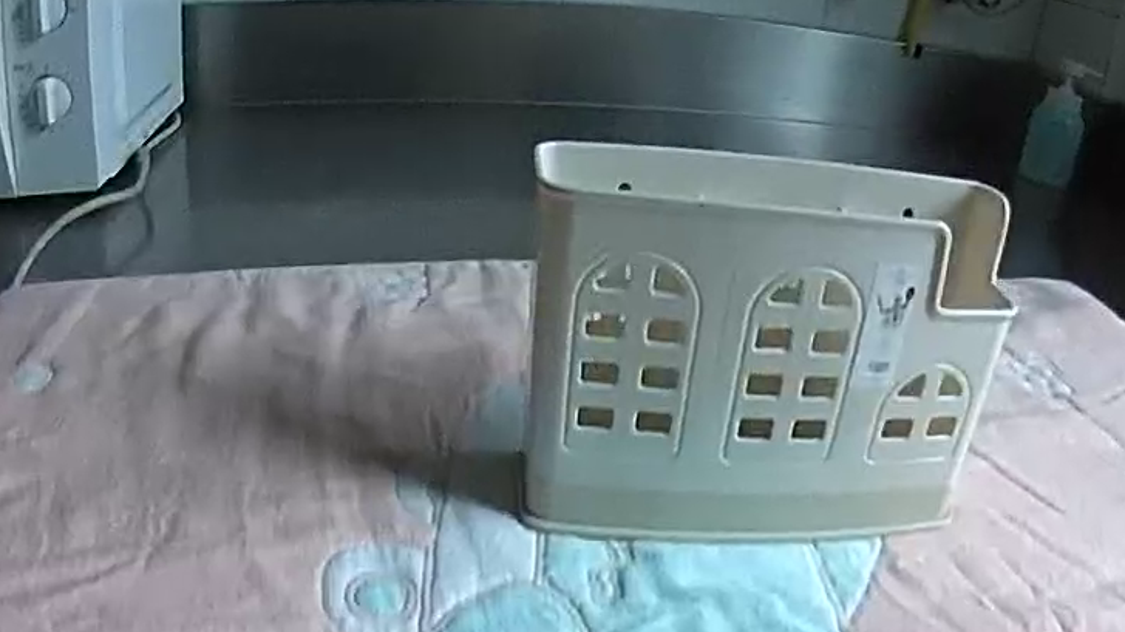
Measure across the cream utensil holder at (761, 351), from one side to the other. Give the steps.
Real size ≈ 15.7 cm
Edges: (762, 539), (777, 158)
Apparent size = √((777 - 762)² + (539 - 158)²) = 381 px
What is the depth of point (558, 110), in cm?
104.7
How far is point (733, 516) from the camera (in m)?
0.390
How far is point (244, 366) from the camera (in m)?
0.465
